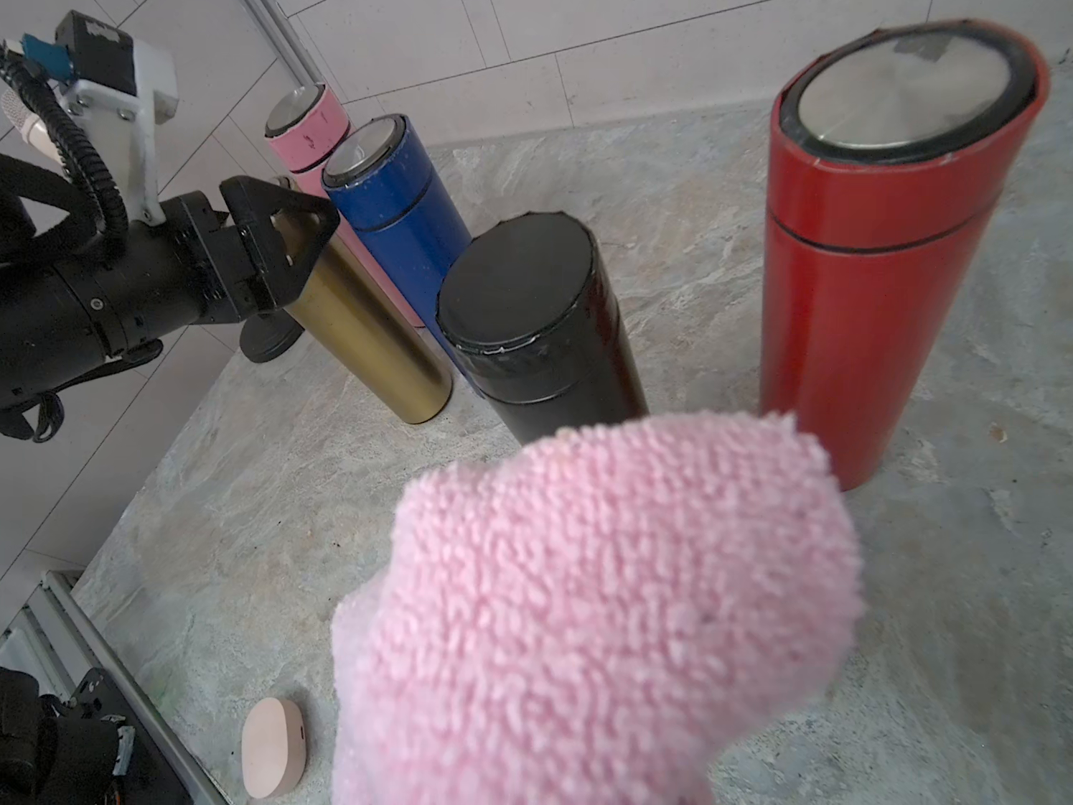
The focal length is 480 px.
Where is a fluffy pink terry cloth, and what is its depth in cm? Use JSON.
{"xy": [612, 602], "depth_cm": 5.0}
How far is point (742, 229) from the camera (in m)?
0.43
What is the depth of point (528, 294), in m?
0.17
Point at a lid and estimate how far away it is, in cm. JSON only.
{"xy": [296, 103], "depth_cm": 39.4}
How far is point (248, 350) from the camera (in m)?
0.67
